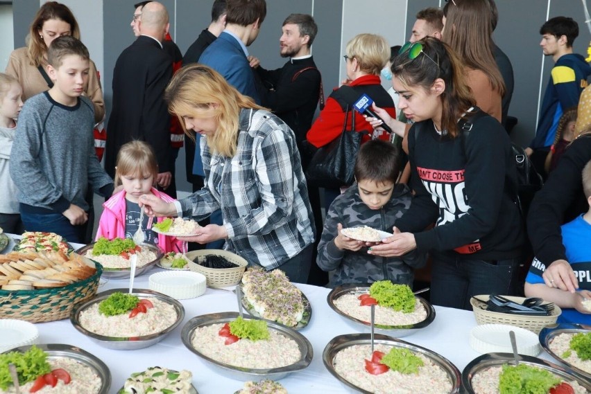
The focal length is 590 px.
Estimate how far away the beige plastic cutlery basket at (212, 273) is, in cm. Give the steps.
Endpoints: (187, 265), (247, 265)
Actual size ≈ 21.4 cm
Size in the image = 247 - 187 = 60 px
Distance from the camera = focal length · actual size / size in the image = 590 · 21.4 / 60 = 210.4 cm
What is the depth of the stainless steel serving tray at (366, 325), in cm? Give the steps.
Endpoints: (326, 298), (433, 321)
Actual size ≈ 34.0 cm
Size in the image = √((433 - 326)² + (321 - 298)²) = 109 px
Distance from the camera = focal length · actual size / size in the image = 590 · 34.0 / 109 = 184.0 cm
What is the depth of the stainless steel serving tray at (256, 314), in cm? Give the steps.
Endpoints: (242, 306), (312, 309)
Actual size ≈ 21.8 cm
Size in the image = √((312 - 242)² + (309 - 306)²) = 70 px
Distance from the camera = focal length · actual size / size in the image = 590 · 21.8 / 70 = 183.7 cm
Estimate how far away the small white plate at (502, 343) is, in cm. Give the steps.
Endpoints: (469, 338), (539, 341)
Actual size ≈ 20.3 cm
Size in the image = √((539 - 469)² + (341 - 338)²) = 70 px
Distance from the camera = focal length · actual size / size in the image = 590 · 20.3 / 70 = 171.1 cm
